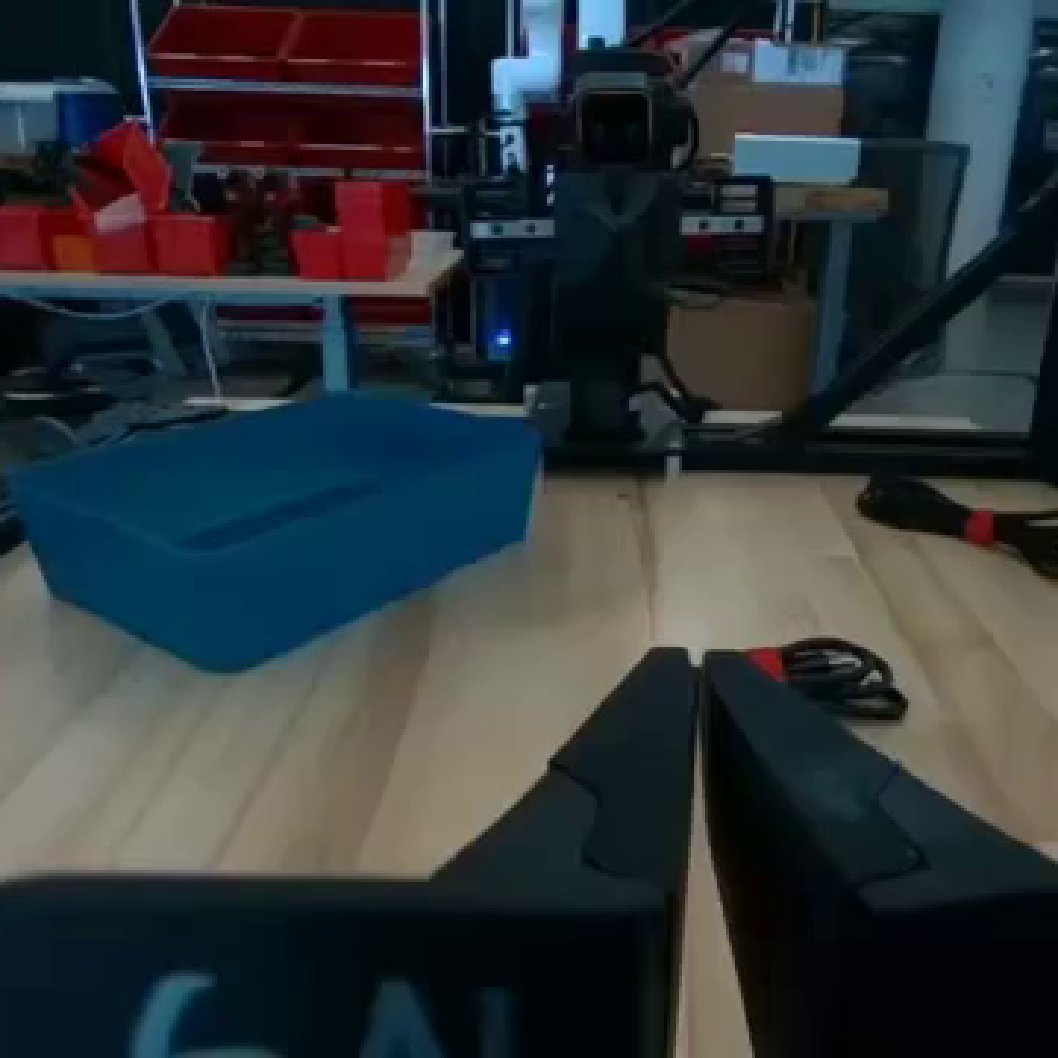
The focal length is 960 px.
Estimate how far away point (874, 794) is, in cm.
7.1
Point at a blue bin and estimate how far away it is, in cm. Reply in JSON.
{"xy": [189, 553], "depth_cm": 42.7}
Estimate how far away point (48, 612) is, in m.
0.51
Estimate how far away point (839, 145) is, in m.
2.15
